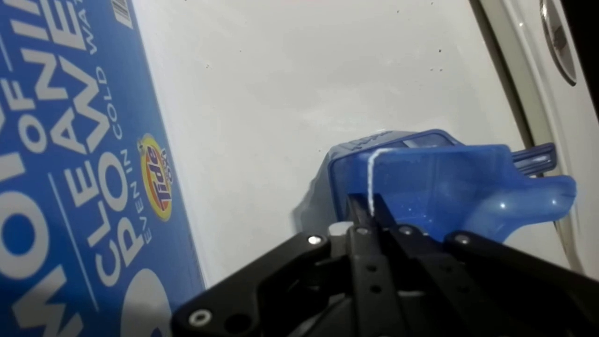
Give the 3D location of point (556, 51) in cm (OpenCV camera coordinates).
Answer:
(21.9, -10.2, 29.5)

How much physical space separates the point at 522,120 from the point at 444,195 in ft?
0.562

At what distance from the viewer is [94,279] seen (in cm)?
10.9

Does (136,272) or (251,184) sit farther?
(251,184)

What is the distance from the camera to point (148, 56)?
0.223 m

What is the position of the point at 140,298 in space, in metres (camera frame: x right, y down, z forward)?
(-0.065, 0.052, 0.139)

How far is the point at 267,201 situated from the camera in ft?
0.823

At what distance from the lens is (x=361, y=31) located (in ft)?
0.762

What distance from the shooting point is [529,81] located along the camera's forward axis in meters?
0.273

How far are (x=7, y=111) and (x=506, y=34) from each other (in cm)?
30.7

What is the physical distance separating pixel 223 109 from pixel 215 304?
16.8 cm

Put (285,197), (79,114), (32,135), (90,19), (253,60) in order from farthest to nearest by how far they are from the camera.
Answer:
1. (285,197)
2. (253,60)
3. (90,19)
4. (79,114)
5. (32,135)

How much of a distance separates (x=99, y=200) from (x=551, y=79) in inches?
13.56

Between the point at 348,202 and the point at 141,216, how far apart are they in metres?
0.095

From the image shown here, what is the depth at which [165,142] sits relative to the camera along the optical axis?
22.6 cm

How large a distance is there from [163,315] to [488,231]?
0.163 m

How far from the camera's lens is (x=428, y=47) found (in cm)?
23.8

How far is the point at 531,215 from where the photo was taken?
0.545 ft

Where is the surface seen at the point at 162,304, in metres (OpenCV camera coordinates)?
(-0.065, 0.063, 0.161)

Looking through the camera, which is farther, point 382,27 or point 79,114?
point 382,27

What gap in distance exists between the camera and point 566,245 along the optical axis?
0.300 m

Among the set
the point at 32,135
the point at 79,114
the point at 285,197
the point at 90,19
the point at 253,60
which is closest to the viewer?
the point at 32,135

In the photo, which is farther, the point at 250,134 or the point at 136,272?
the point at 250,134
